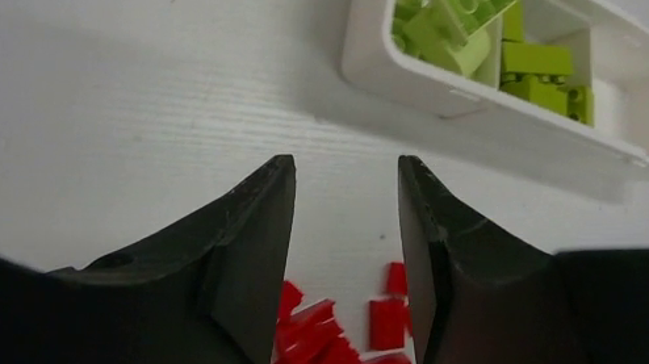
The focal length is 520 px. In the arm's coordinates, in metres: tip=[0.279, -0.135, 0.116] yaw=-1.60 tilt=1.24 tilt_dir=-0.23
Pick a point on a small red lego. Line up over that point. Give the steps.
Small red lego: at (386, 312)
Spot straight below the gripper: (238, 203)
Gap right in the image ≈ 0.079 m
Gap up in the image ≈ -0.052 m
Image right, in the arm's axes = (cos(yaw), sin(yaw)) = (cos(-1.60), sin(-1.60)) = (-0.029, -1.000)
Image up, in the arm's axes = (-sin(yaw), cos(yaw)) = (1.000, -0.029)
Move = gap right · image right + gap up · image up = 0.079 · (-0.029, -1.000) + (-0.052) · (1.000, -0.029) = (-0.054, -0.077) m
New position = tip + move = (0.279, -0.135) + (-0.054, -0.077) = (0.225, -0.212) m
Length of the move = √((-0.054)² + (-0.077)²) = 0.094 m
Lined up already (within 0.02 m)? 0.094 ≥ 0.02, so no
